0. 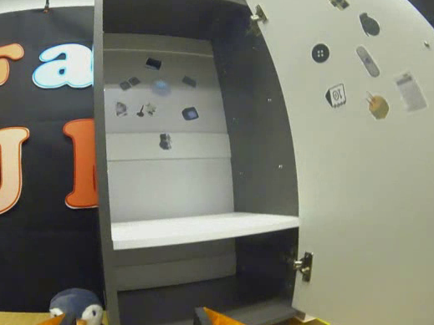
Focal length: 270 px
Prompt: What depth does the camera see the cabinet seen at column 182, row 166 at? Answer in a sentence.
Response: From the viewpoint of this photo, the cabinet seen at column 182, row 166 is 27.1 inches away.

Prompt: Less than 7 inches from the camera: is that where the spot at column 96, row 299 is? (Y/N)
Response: N

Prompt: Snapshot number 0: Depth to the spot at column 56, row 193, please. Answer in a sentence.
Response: From where the picture was taken, the spot at column 56, row 193 is about 26.9 inches away.

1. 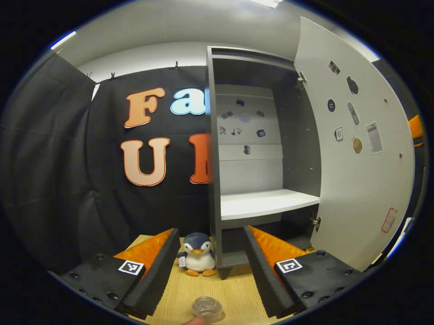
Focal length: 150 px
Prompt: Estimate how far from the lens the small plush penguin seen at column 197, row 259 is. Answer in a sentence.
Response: The depth at the small plush penguin seen at column 197, row 259 is 15.9 inches.

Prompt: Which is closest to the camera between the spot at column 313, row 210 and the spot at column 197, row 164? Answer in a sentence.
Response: Between the spot at column 313, row 210 and the spot at column 197, row 164, the one closer to the camera is the spot at column 313, row 210.

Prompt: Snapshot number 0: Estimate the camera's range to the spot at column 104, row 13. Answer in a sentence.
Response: Measured from the camera, the spot at column 104, row 13 is 21.4 inches away.

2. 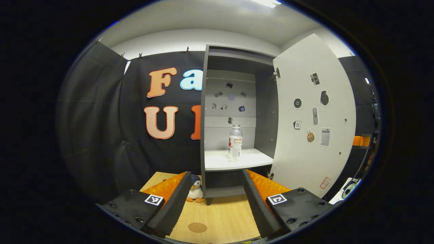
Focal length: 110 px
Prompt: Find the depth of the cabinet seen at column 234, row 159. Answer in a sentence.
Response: Relative to the camera, the cabinet seen at column 234, row 159 sits at a depth of 19.1 inches.

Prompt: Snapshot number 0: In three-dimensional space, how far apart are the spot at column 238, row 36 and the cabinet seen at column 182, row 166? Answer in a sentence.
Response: In the real scene, the spot at column 238, row 36 and the cabinet seen at column 182, row 166 are separated by 17.1 inches, point to point.

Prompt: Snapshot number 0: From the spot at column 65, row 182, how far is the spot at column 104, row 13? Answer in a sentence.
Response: From the spot at column 65, row 182 to the spot at column 104, row 13 it is 22.5 inches.

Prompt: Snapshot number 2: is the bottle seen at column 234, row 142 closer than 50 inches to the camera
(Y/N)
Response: Y

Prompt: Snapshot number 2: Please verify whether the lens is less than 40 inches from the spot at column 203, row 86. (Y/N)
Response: Y

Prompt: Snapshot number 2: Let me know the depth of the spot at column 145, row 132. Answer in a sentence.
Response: The distance from the camera to the spot at column 145, row 132 is 32.7 inches.

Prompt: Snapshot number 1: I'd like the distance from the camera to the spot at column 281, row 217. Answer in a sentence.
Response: The distance between the lens and the spot at column 281, row 217 is 24.3 inches.

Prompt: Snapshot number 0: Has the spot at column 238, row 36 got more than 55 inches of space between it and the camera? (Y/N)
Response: N

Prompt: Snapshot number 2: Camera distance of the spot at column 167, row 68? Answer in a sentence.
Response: Seen from the camera, the spot at column 167, row 68 lies at a depth of 33.2 inches.

